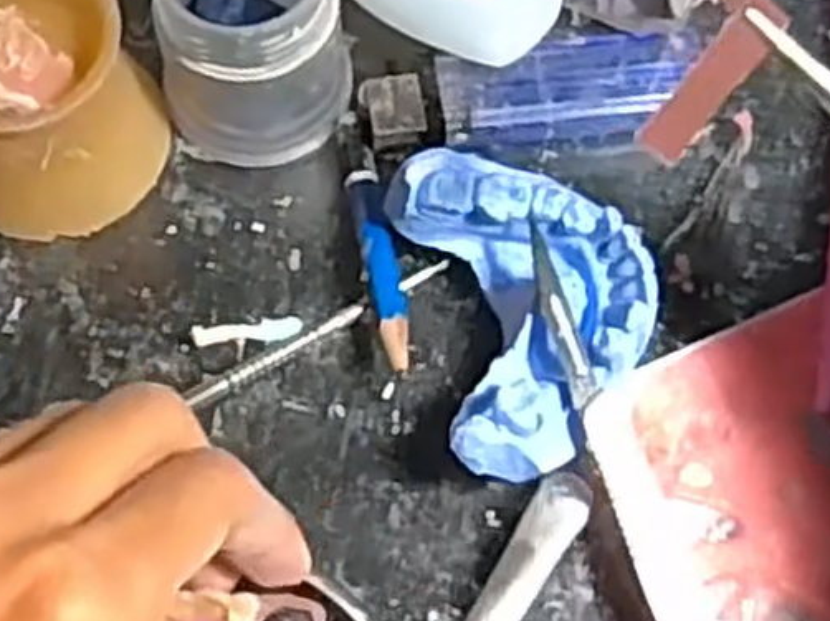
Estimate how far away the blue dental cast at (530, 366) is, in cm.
26.8
